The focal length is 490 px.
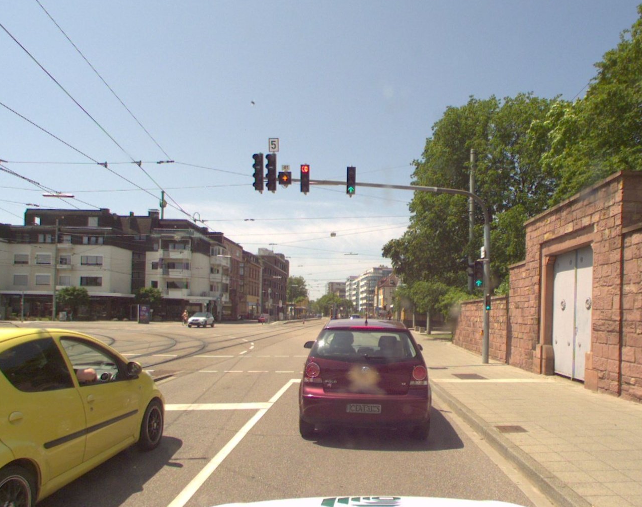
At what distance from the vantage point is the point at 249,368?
1311 cm

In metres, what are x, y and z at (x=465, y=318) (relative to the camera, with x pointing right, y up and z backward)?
(6.19, -2.74, -20.14)

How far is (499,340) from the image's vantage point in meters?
15.2

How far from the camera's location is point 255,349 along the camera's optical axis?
2112 cm

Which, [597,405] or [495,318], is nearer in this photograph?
[597,405]

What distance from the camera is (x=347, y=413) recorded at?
532 cm

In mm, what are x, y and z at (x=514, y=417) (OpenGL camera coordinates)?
(2679, -2228, -6351)

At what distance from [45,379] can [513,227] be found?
19.0m

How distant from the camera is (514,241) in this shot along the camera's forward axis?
19.9m

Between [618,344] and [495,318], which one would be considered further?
[495,318]

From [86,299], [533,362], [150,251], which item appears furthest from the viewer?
[150,251]

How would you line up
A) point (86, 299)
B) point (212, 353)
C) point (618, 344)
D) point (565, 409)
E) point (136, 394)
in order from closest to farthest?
point (136, 394) < point (565, 409) < point (618, 344) < point (212, 353) < point (86, 299)

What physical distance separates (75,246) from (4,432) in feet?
237

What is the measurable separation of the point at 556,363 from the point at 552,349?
0.42 m

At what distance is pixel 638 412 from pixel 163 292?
72.1 m

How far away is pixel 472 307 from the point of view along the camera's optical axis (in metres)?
19.2

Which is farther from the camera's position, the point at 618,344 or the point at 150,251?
the point at 150,251

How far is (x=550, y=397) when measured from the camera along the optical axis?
7.90 meters

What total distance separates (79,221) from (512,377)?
238 feet

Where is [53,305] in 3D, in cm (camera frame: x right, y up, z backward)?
(-3191, -644, -6078)

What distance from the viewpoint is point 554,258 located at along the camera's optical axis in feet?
38.0

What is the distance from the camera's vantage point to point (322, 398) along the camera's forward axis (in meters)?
5.44

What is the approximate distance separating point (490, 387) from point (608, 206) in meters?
3.94
